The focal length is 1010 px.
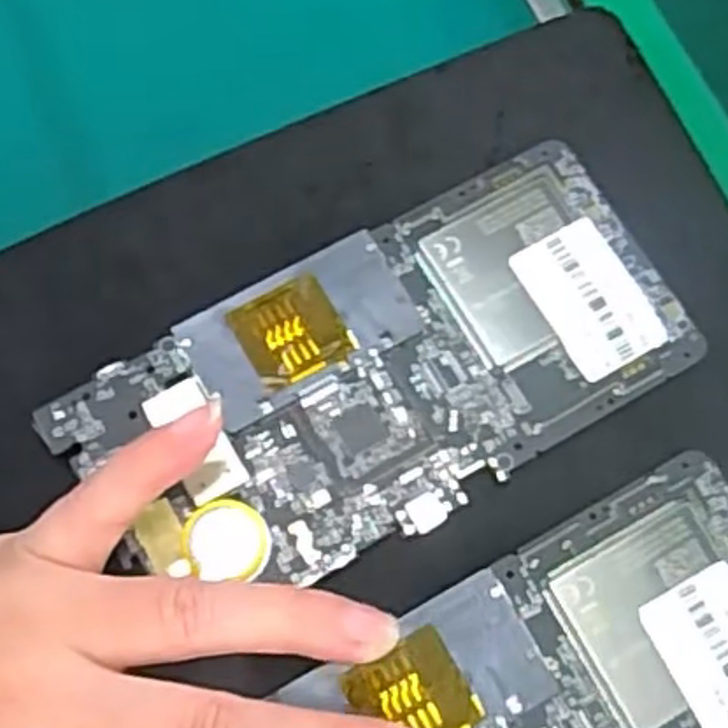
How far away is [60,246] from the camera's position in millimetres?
274

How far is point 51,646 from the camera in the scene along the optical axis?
0.212m

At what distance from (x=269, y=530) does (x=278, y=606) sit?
0.026m

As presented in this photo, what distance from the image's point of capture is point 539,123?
0.927 ft

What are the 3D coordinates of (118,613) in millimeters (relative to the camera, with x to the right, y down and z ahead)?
(-53, 53, 215)

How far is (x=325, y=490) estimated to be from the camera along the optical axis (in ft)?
0.808

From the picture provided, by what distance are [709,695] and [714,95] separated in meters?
0.186

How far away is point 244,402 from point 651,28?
0.603ft

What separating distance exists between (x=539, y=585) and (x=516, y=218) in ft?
0.313

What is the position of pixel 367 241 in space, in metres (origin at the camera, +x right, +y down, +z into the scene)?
(0.001, -0.032, 0.263)

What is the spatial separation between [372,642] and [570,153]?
14.2 centimetres

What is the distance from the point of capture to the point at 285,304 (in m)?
0.257

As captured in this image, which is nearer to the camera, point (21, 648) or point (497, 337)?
point (21, 648)

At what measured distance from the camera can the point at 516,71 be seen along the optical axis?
287 mm

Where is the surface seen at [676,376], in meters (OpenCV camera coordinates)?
(0.080, 0.003, 0.260)

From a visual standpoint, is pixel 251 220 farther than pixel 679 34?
No

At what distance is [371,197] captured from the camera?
273 millimetres

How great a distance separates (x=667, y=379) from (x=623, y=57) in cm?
9.6

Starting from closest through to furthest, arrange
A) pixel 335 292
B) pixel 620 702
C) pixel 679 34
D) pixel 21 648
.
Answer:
pixel 21 648 → pixel 620 702 → pixel 335 292 → pixel 679 34

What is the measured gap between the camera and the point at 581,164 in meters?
0.276

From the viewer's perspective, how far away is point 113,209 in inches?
10.84

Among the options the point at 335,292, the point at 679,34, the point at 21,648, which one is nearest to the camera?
the point at 21,648

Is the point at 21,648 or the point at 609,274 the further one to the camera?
the point at 609,274
